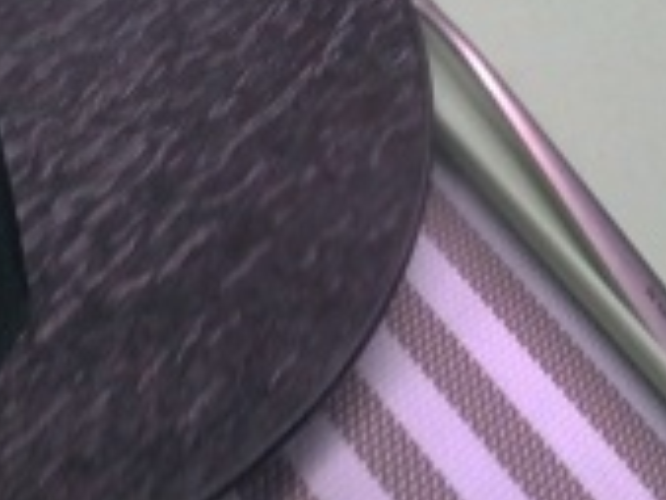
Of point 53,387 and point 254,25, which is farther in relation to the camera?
point 254,25

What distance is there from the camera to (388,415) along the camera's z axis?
170 millimetres

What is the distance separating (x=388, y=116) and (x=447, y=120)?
0.082ft

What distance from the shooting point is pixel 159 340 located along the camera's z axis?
0.487 feet

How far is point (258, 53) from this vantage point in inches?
7.19

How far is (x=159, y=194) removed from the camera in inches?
6.46

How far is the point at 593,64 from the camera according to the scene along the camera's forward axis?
0.222m

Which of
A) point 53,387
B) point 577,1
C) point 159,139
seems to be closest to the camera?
point 53,387

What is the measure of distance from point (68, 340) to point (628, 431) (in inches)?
4.53

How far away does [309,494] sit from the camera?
16.0 cm

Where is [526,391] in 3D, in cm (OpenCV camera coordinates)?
(4.1, 3.0, 17.9)

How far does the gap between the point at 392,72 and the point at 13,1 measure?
3.15 inches

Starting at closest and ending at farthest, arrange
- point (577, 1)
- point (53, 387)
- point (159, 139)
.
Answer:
1. point (53, 387)
2. point (159, 139)
3. point (577, 1)

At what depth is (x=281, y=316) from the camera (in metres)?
0.153

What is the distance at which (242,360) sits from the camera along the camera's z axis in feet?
0.485

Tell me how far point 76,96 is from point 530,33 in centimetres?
11.8

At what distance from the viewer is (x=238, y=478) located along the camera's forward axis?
13.6 cm

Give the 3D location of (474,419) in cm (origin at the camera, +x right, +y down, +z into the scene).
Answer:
(2.9, 3.4, 17.4)

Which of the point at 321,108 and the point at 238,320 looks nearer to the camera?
the point at 238,320

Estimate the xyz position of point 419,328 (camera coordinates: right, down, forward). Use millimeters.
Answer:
(19, 17, 180)

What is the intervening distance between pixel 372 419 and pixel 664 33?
0.143 meters

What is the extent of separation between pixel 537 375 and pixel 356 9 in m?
0.089

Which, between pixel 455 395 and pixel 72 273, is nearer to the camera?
pixel 72 273
